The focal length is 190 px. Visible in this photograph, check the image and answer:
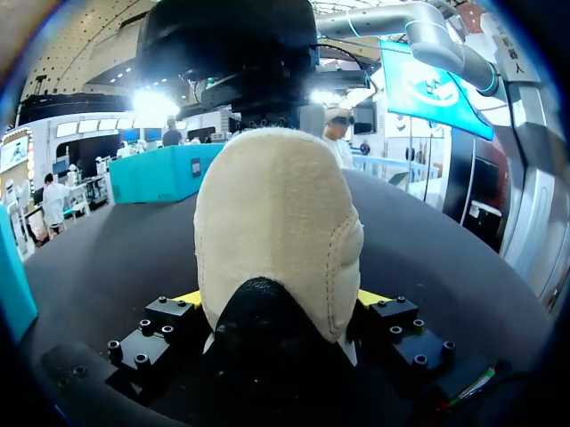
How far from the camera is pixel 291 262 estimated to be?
6.4 cm

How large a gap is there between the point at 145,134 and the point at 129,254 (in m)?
6.735

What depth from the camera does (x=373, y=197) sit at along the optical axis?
0.439m

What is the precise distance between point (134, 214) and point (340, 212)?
0.447 meters

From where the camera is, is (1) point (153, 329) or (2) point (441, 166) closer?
(1) point (153, 329)

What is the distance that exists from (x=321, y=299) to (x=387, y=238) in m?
0.217

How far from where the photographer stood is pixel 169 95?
4.690 m

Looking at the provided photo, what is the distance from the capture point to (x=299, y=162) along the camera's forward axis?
0.064 metres

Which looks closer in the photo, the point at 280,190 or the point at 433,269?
the point at 280,190

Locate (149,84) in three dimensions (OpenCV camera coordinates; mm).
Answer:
(-4350, -4318, 3752)

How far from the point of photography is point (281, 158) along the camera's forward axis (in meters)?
0.063

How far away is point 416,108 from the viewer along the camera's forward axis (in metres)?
0.933

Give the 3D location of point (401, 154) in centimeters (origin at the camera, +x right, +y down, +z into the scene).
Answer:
(272.3, -146.8, 355.9)

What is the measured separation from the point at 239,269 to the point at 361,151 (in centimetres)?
556.1

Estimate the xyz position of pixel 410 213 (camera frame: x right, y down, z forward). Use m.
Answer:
(0.262, -0.008, 0.326)

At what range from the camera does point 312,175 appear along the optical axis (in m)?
0.065

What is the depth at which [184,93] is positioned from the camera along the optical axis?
16.496 ft

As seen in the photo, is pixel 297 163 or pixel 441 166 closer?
pixel 297 163

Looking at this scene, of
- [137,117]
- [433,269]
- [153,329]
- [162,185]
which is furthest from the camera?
[137,117]

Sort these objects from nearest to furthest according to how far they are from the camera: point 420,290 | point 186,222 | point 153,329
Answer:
1. point 153,329
2. point 420,290
3. point 186,222

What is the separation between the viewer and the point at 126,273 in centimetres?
15.6

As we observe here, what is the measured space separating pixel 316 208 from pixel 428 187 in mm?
2141
